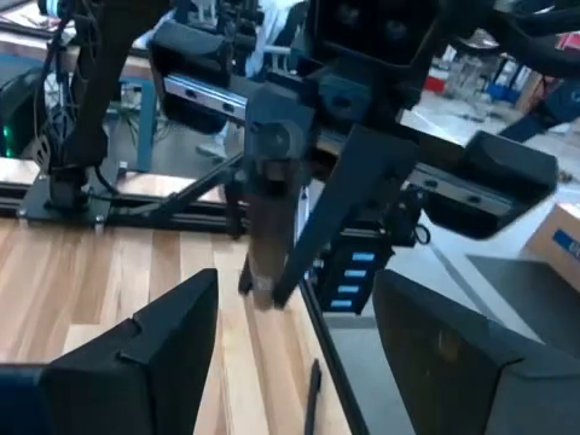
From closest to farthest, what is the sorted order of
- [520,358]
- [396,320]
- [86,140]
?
[520,358]
[396,320]
[86,140]

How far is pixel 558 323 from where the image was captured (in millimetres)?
2348

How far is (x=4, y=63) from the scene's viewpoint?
1.494 m

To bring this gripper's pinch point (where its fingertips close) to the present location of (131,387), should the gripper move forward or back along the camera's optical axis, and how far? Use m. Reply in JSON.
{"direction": "back", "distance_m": 0.060}

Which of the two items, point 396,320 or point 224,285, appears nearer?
point 396,320

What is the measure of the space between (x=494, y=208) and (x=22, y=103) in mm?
2216

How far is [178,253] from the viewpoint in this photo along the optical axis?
0.617 m

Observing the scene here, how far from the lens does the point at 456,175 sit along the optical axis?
0.180 m

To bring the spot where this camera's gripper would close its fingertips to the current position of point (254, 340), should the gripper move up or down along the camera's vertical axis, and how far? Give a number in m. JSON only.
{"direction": "down", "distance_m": 0.141}

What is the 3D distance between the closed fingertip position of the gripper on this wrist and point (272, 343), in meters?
0.430

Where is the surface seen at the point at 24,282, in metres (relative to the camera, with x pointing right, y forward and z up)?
(-0.346, 0.487, -0.084)

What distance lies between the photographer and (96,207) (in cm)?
61.7

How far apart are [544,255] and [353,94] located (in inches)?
127.99

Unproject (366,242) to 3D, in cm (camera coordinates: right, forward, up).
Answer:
(15.0, 78.5, -4.9)

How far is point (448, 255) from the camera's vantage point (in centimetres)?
269.7

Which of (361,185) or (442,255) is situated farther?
(442,255)

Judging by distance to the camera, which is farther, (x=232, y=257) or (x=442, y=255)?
(x=442, y=255)

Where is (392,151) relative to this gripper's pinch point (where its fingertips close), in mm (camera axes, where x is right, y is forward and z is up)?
(39, 59, 48)

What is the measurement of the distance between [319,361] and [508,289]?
2432 millimetres

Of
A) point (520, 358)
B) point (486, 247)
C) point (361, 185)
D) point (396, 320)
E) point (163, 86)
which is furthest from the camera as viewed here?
point (486, 247)

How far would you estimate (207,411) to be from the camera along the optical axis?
0.412 metres

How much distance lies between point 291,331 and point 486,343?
1.620 feet

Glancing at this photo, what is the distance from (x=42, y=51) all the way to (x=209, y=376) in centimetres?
150.3

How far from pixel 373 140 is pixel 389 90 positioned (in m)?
0.029

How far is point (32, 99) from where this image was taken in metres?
1.941

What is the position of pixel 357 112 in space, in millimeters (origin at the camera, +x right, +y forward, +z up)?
(30, 178, 47)

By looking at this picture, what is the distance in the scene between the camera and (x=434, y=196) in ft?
0.626
